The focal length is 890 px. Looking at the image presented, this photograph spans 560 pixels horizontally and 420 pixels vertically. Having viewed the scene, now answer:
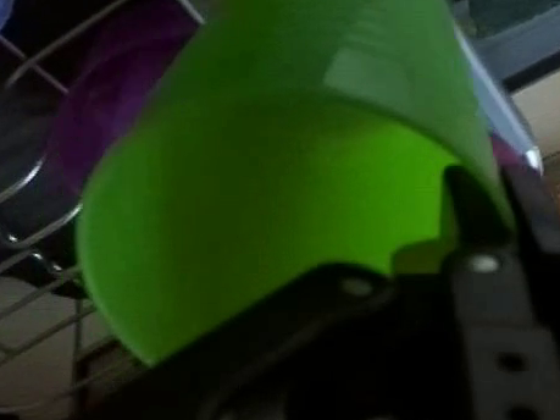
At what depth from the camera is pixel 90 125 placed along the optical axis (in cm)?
37.3

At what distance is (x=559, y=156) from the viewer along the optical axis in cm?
56.9

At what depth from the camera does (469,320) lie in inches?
4.28

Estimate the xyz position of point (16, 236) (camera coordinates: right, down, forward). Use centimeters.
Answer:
(-14.0, 1.3, 49.0)

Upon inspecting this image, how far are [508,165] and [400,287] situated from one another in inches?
1.92

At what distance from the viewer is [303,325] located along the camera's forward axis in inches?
4.43

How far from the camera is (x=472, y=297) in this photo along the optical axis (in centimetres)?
11.8

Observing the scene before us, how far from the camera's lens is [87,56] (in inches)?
15.83

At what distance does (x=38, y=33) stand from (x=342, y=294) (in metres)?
0.309

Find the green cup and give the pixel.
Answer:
[293, 175]

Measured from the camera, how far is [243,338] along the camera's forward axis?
0.111 metres

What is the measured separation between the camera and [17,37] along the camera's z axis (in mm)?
392

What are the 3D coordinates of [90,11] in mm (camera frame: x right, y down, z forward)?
(-82, -86, 386)
